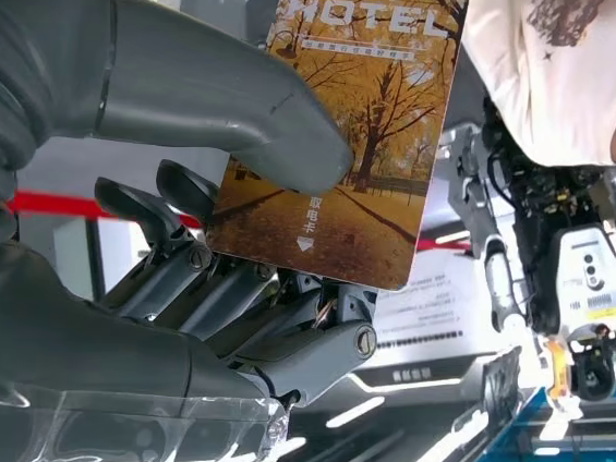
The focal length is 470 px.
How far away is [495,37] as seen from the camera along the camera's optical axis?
665 mm

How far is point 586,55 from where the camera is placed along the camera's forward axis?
1.964 feet

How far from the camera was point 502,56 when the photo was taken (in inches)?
26.17

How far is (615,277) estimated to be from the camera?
1.614 meters

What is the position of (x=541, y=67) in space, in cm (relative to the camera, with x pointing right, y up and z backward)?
(32.5, 22.9, -63.6)

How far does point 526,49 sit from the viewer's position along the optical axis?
0.645 meters

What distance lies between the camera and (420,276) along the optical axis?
26.875 feet

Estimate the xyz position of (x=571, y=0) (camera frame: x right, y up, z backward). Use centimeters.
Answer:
(34.9, 30.5, -60.1)

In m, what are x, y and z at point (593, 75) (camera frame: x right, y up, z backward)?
(0.377, 0.205, -0.597)

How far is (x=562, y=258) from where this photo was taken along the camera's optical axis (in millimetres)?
1648

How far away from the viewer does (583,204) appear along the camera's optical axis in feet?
5.820

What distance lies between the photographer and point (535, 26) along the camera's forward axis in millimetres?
632
